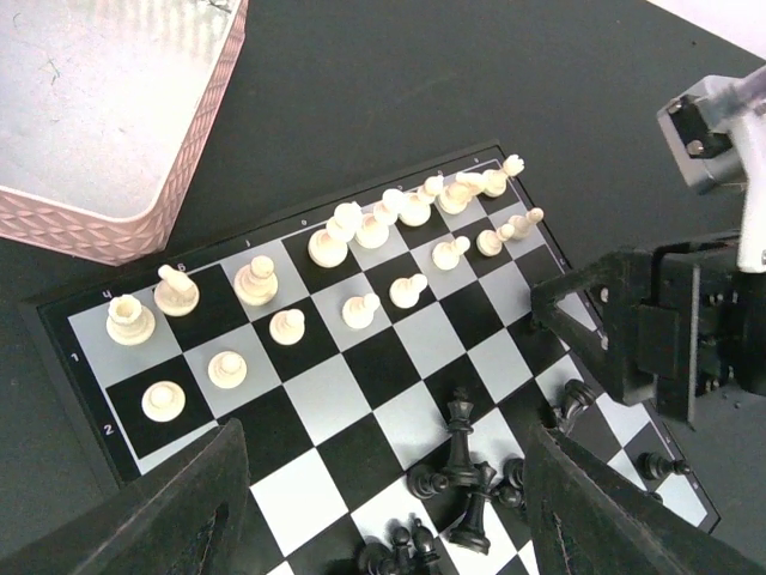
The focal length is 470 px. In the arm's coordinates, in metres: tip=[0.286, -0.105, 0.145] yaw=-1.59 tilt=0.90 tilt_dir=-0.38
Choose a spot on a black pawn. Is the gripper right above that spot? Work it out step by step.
Black pawn: at (426, 484)
Spot straight below the gripper: (274, 463)
Gap right in the picture ≈ 0.068 m
Gap up in the picture ≈ -0.009 m
Picture right, in the arm's axes = (cos(yaw), sin(yaw)) = (cos(-1.59), sin(-1.59)) = (-0.019, -1.000)
Picture up, in the arm's axes = (-sin(yaw), cos(yaw)) = (1.000, -0.019)
Move = gap right × picture right + gap up × picture up = 0.068 × (-0.019, -1.000) + (-0.009) × (1.000, -0.019) = (-0.010, -0.068) m
Target = tip + move = (0.286, -0.105) + (-0.010, -0.068) = (0.276, -0.173) m
Length of the move = √((-0.010)² + (-0.068)²) = 0.069 m
Lined up (within 0.02 m)? 0.069 ≥ 0.02, so no
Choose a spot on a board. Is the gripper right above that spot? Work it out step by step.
Board: at (341, 410)
Spot straight below the gripper: (274, 463)
Gap right in the picture ≈ 0.029 m
Gap up in the picture ≈ 0.024 m
Picture right, in the arm's axes = (cos(yaw), sin(yaw)) = (cos(-1.59), sin(-1.59)) = (-0.019, -1.000)
Picture up, in the arm's axes = (-sin(yaw), cos(yaw)) = (1.000, -0.019)
Move = gap right × picture right + gap up × picture up = 0.029 × (-0.019, -1.000) + 0.024 × (1.000, -0.019) = (0.023, -0.029) m
Target = tip + move = (0.286, -0.105) + (0.023, -0.029) = (0.309, -0.134) m
Length of the move = √(0.023² + (-0.029)²) = 0.037 m
Lined up (within 0.02 m)? 0.037 ≥ 0.02, so no
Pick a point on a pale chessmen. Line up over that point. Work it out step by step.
Pale chessmen: at (176, 294)
Spot straight below the gripper: (274, 463)
Gap right in the picture ≈ -0.049 m
Gap up in the picture ≈ 0.063 m
Picture right, in the arm's axes = (cos(yaw), sin(yaw)) = (cos(-1.59), sin(-1.59)) = (-0.019, -1.000)
Picture up, in the arm's axes = (-sin(yaw), cos(yaw)) = (1.000, -0.019)
Move = gap right × picture right + gap up × picture up = -0.049 × (-0.019, -1.000) + 0.063 × (1.000, -0.019) = (0.064, 0.048) m
Target = tip + move = (0.286, -0.105) + (0.064, 0.048) = (0.350, -0.057) m
Length of the move = √(0.064² + 0.048²) = 0.080 m
Lined up to begin with (within 0.02 m)? 0.080 ≥ 0.02, so no
